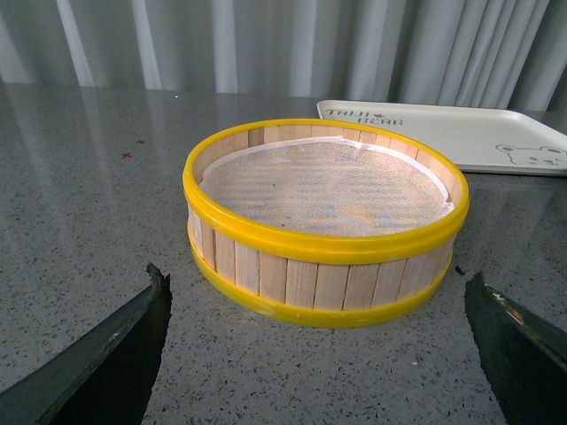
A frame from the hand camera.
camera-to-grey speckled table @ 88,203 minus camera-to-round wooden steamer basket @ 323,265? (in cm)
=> 14.2 cm.
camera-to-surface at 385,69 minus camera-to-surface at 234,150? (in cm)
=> 35.1 cm.
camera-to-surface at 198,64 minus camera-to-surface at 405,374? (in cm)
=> 51.5 cm.
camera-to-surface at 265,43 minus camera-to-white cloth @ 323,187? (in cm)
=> 36.6 cm.
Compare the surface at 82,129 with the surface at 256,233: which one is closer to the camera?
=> The surface at 256,233.
